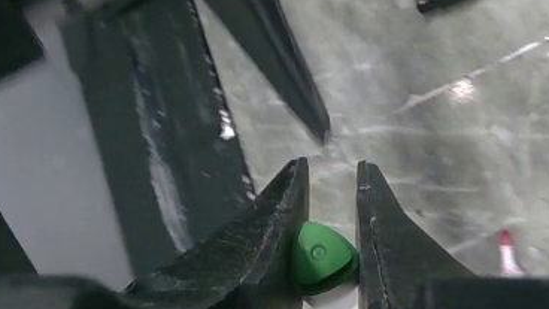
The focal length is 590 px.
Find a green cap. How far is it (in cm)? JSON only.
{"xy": [322, 256], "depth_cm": 11.5}
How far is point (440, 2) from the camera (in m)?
0.307
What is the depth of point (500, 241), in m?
0.295
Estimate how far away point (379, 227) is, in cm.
9.9
